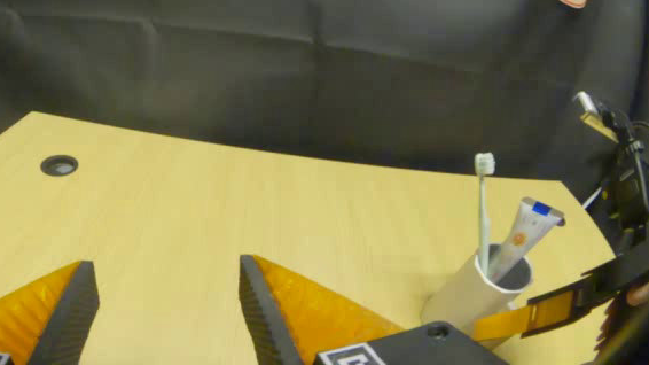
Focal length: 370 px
In terms of distance from the camera, does the point at 303,308 exceed the point at 274,189? (Y/N)
N.
camera distance: the point at 251,62 less than the point at 353,144? (Y/N)
Y.
Find the distance between the point at 34,4 and the camera. Give it in cm. Answer in a sentence.
It's 52.7cm away.
Tell me the distance from the viewpoint to the point at 119,266. Give it in cm. Tell me briefly.
Close to 36.9cm.
Along the viewing direction, how far away is the point at 225,318 (cm)? Answer in a sentence.
I'd estimate 36.2cm.
how far apart the point at 225,318 and the point at 34,4
Give it in cm. Tell me briefly.
Best guess: 82.3cm.
